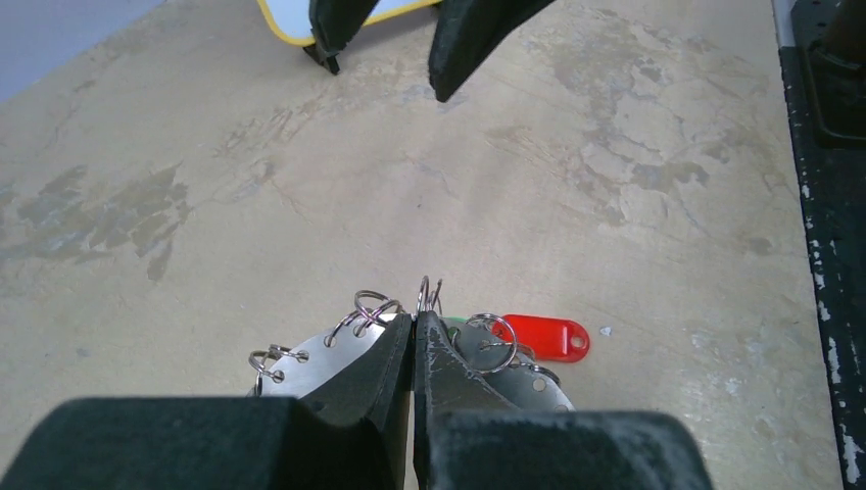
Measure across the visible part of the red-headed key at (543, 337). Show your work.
Actual span ≈ 3.6 cm
Edge pixels: (517, 335), (589, 343)
Span in the image = √((589 - 517)² + (343 - 335)²) = 72 px
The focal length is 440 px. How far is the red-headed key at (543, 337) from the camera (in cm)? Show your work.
Depth = focal length · actual span / span in the image = 440 · 3.6 / 72 = 22.0 cm
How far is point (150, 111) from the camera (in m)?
0.402
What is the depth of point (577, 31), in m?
0.415
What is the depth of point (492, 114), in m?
0.346
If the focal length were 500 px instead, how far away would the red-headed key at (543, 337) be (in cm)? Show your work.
Depth = focal length · actual span / span in the image = 500 · 3.6 / 72 = 25.0 cm
